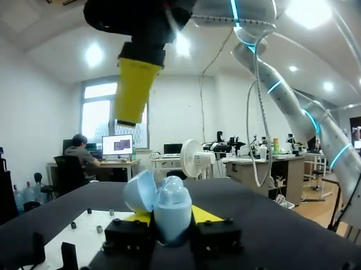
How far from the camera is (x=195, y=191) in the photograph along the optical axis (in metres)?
0.493

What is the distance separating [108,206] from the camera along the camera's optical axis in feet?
1.105

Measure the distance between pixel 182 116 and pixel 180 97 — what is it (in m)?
0.403

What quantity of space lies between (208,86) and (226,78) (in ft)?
1.388

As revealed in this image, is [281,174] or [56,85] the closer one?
[281,174]

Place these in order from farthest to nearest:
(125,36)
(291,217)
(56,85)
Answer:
(56,85), (125,36), (291,217)

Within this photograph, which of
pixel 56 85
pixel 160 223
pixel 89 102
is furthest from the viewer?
pixel 89 102

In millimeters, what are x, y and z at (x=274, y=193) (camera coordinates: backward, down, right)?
(-1464, 667, 1155)

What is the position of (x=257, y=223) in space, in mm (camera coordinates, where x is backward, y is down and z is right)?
(-231, 169, 156)

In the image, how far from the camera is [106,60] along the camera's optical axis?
219.1cm

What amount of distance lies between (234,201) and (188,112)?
2625mm

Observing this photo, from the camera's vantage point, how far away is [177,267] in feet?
0.445

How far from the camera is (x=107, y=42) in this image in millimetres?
1758

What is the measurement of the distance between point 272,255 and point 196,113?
286.7cm

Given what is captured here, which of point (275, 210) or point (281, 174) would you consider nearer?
point (275, 210)

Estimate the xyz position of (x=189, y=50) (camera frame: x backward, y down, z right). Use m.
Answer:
(-2.232, -1.423, 0.165)

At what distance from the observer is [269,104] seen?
9.636 feet

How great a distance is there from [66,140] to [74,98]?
3.532 feet

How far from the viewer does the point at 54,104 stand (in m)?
2.113

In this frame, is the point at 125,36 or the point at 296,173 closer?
the point at 296,173

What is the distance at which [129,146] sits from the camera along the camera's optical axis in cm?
232.5

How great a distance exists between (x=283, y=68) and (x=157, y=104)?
2786 mm

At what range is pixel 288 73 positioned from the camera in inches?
98.77
